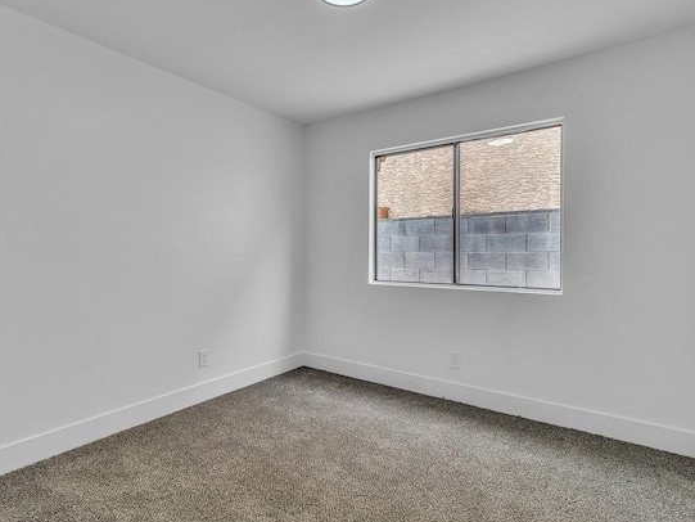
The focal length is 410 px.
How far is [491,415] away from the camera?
116 inches

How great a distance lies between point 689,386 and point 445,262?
64.7 inches

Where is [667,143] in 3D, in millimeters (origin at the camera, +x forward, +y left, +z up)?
(2442, -1819, 672)

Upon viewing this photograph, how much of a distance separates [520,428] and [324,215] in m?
2.38

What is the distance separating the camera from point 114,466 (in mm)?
2143

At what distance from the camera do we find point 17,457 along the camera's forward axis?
2069 millimetres

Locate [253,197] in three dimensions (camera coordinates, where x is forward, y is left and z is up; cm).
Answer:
(352, 82, 55)

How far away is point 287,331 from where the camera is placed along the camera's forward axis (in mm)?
3921

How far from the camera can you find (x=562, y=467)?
2265 mm

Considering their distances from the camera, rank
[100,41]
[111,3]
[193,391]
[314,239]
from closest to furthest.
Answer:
[111,3] < [100,41] < [193,391] < [314,239]

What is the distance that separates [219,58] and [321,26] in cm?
78

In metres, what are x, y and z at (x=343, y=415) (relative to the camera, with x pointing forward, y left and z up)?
(2.90, 0.03, -1.09)

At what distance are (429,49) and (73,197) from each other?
2304 millimetres

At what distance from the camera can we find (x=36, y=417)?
7.08 feet

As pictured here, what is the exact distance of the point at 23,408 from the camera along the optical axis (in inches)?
82.9

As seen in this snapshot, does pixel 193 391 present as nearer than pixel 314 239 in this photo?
Yes

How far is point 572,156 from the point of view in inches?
108

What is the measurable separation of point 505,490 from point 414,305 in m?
1.60

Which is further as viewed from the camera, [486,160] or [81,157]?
[486,160]

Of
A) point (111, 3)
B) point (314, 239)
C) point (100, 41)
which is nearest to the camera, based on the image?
point (111, 3)

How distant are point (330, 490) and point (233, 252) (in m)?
1.99

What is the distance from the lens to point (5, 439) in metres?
2.04

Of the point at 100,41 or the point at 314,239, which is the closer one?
the point at 100,41
